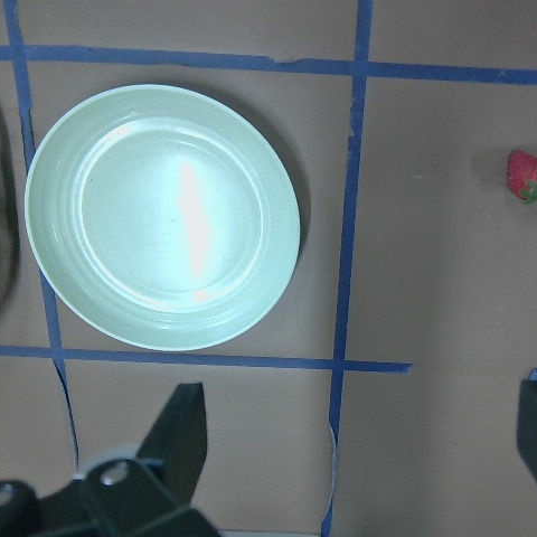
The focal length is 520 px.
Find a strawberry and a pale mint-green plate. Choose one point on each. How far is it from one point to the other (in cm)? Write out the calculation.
Strawberry: at (529, 178), depth: about 36.5 cm
Pale mint-green plate: at (163, 215), depth: about 39.6 cm
Difference across the image: about 26.6 cm
Depth difference = 39.6 - 36.5 = 3.1 cm
Straight-line distance = sqrt(difference across the image^2 + depth difference^2) = sqrt(26.6^2 + 3.1^2) = 26.8 cm
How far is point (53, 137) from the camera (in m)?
0.357
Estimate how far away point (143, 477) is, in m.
0.099
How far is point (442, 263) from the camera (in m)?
0.417
